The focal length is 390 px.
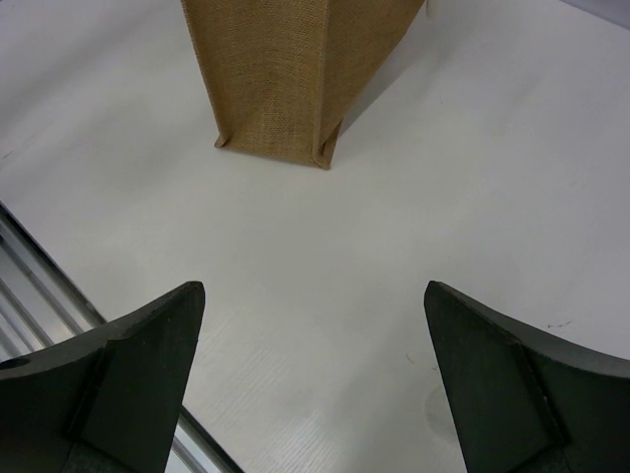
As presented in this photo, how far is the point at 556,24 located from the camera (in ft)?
1.716

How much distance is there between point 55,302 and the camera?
43.6cm

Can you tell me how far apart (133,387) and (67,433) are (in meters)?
0.024

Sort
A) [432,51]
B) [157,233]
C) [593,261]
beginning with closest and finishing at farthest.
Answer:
1. [593,261]
2. [157,233]
3. [432,51]

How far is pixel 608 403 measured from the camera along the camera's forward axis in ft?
0.183

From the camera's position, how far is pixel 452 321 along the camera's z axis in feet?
0.395

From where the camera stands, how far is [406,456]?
1.140 feet

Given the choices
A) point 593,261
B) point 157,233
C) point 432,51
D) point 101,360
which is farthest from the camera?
point 432,51

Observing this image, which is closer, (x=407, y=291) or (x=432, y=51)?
(x=407, y=291)

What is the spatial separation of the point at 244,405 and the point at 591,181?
440mm

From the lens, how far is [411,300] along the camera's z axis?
1.310 ft

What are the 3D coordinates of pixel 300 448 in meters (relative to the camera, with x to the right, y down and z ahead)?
(-0.013, 0.195, 0.358)

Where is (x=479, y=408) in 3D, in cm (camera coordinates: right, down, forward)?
(4.3, 4.5, 10.1)

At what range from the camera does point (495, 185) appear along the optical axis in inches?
17.26

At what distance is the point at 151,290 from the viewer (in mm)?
430

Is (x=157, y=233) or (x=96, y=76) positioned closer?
(x=157, y=233)

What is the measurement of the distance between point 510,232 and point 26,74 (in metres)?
0.691

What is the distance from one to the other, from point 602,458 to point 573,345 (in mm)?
29

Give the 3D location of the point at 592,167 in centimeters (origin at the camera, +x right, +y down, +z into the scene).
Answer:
(31.3, -7.7, 43.6)

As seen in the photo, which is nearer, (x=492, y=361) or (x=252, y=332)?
(x=492, y=361)

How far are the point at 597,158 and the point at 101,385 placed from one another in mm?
526

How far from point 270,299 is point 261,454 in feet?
0.480

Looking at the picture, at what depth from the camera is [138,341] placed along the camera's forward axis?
96 millimetres
